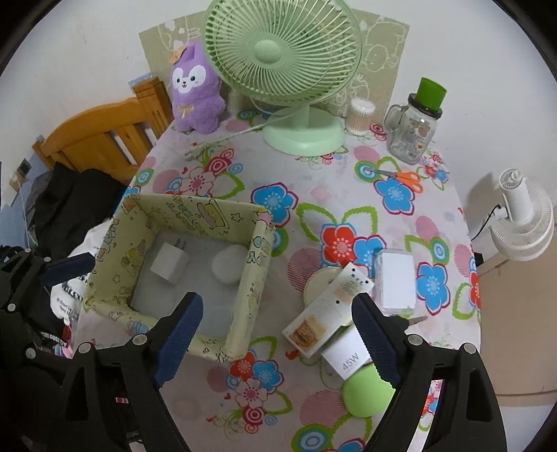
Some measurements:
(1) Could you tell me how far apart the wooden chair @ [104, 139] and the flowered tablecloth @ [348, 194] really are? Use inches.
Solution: roughly 32.1in
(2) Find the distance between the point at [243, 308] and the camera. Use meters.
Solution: roughly 0.174m
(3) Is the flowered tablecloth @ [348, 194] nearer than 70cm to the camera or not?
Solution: yes
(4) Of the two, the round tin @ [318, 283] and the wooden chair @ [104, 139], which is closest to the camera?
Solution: the round tin
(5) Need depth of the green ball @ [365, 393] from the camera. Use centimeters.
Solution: roughly 20.0cm
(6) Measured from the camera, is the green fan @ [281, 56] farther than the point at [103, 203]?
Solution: no
